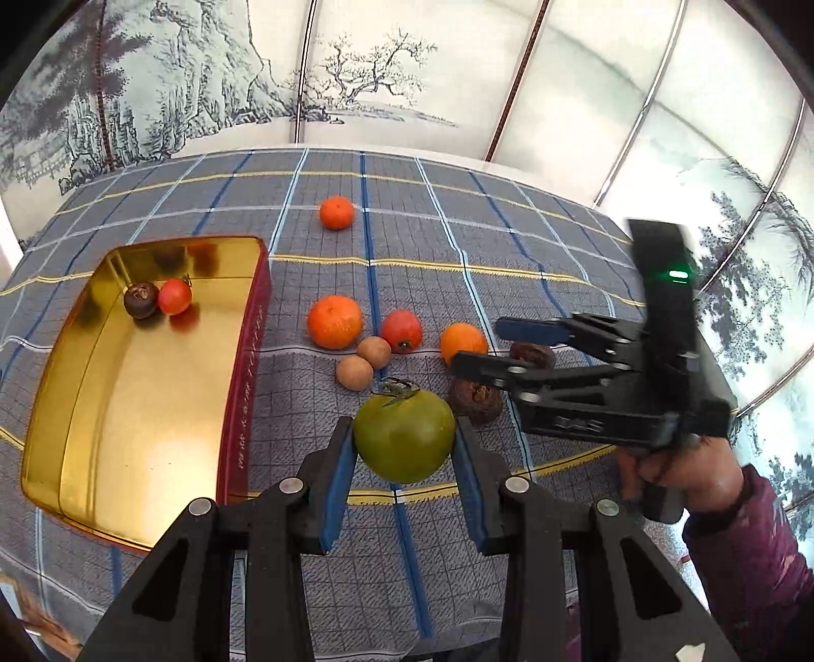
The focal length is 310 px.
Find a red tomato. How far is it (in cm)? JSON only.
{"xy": [402, 332], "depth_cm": 23.1}
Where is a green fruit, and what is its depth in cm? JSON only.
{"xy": [405, 426], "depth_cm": 10.1}
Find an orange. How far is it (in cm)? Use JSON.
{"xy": [335, 318], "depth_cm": 21.7}
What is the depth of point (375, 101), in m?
0.551
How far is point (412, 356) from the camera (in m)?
0.249
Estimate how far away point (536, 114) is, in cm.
60.5
